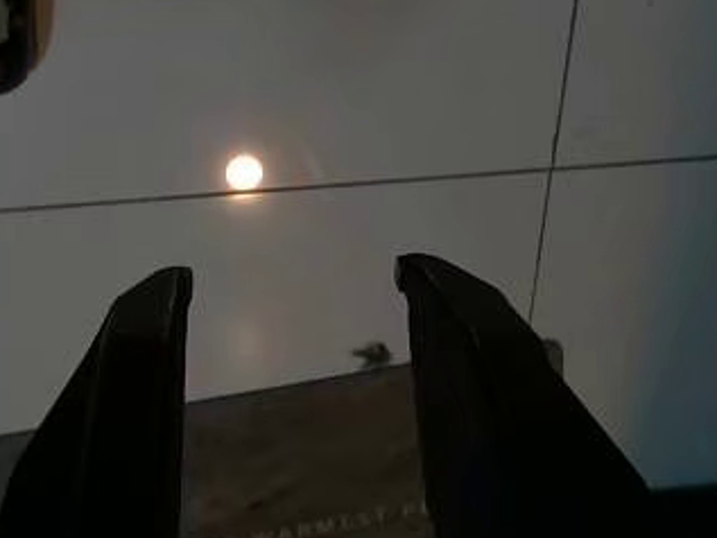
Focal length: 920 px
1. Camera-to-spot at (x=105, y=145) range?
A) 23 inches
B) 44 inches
A
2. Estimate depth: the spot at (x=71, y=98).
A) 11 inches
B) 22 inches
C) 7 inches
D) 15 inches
B
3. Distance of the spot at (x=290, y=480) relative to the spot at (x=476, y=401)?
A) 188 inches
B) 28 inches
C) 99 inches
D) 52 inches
B
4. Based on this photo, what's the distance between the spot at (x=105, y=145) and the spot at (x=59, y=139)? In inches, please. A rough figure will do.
1 inch
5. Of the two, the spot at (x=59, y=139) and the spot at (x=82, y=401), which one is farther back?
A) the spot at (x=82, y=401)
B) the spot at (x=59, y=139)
B
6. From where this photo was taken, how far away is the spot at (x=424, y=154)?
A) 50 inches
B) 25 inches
B
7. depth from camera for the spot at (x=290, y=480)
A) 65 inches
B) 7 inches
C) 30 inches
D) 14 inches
C
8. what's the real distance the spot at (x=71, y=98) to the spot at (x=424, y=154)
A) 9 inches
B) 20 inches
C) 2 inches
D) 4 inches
A
